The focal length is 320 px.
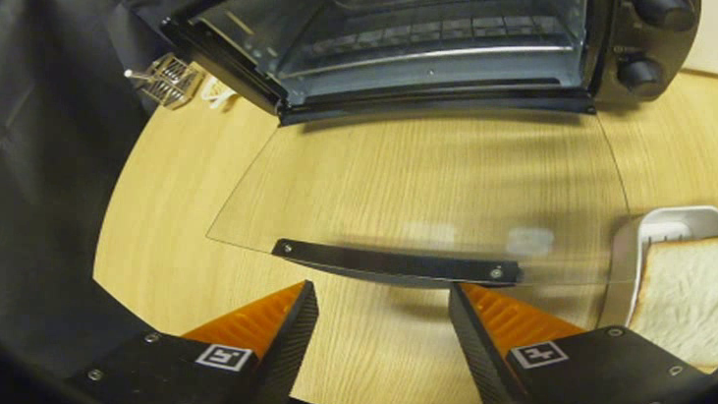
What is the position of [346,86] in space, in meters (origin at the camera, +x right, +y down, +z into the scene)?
(-0.014, -0.133, 0.304)

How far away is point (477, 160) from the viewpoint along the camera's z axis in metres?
0.245

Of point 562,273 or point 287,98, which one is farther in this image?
point 287,98

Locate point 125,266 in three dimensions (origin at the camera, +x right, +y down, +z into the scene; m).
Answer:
(-0.430, 0.145, 0.466)

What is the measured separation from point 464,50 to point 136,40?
94.3 cm

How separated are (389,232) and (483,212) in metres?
0.078

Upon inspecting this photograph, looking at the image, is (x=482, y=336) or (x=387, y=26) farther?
(x=387, y=26)

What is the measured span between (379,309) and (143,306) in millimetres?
402

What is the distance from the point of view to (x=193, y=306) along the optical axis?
0.343m

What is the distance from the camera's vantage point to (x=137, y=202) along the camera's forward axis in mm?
514

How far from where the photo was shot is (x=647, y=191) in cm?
16.7

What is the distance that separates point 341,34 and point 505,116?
0.677 feet

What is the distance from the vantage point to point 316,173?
0.321m

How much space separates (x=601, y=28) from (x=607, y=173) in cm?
12.3

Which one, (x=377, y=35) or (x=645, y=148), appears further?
(x=377, y=35)

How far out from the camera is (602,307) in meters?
0.167

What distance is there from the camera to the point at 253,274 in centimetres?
31.5

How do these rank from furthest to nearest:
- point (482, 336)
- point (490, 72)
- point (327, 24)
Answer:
point (327, 24) > point (490, 72) > point (482, 336)

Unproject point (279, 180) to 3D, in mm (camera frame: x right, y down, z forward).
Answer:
(-87, -26, 344)

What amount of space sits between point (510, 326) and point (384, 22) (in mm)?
338

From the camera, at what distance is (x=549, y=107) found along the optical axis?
20.4 centimetres

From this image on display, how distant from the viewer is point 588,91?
182 millimetres

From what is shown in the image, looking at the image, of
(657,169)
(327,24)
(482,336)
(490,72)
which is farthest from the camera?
(327,24)
